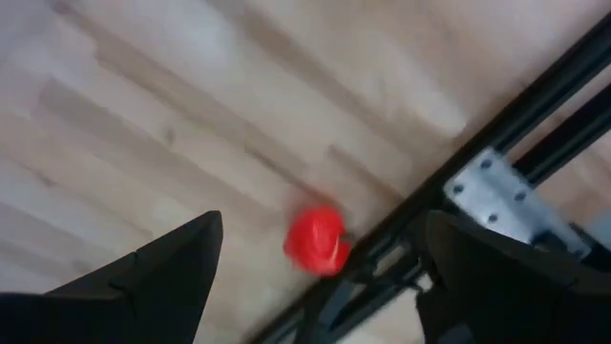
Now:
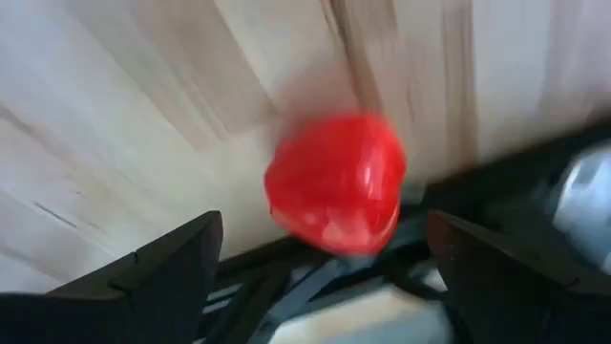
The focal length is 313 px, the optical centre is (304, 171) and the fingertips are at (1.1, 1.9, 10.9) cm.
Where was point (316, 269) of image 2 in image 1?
[336, 287]
